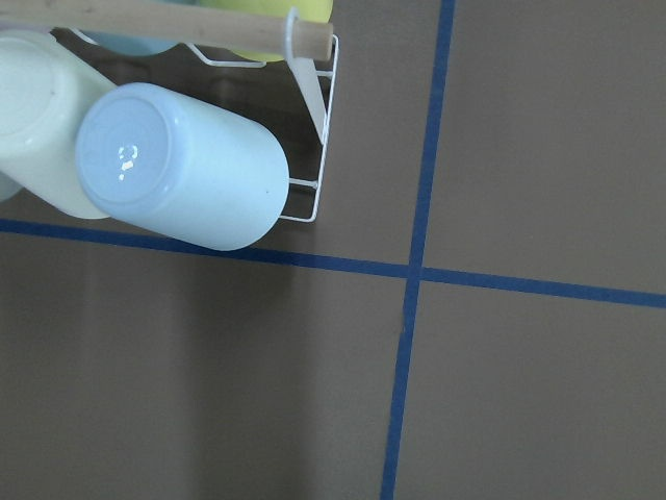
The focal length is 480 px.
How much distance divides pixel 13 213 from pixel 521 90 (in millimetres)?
385

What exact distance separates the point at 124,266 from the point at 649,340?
0.386m

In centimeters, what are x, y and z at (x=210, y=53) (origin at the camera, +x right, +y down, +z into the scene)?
(-8.9, -14.1, 34.8)

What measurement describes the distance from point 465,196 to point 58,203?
255mm

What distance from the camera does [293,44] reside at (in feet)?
0.578

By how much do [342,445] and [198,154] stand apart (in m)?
0.251

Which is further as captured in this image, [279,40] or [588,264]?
[588,264]

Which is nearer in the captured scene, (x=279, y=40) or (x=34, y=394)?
(x=279, y=40)

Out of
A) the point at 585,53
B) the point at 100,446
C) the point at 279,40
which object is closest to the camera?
the point at 279,40

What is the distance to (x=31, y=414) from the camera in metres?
0.364

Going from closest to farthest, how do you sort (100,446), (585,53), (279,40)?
(279,40), (585,53), (100,446)

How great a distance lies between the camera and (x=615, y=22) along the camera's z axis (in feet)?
1.106

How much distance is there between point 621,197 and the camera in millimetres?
341

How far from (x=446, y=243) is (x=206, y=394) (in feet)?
0.686

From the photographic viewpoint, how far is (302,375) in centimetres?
35.5

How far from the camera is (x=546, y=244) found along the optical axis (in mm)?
344

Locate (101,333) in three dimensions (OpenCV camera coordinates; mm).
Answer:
(-174, 64, 360)

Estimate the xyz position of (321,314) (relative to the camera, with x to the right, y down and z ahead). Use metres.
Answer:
(-0.010, 0.048, 0.353)

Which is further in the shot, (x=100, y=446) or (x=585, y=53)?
(x=100, y=446)

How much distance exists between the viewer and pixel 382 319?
0.351m

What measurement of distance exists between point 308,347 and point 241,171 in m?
0.173

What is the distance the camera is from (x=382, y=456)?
354 millimetres

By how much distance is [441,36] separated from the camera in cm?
34.3
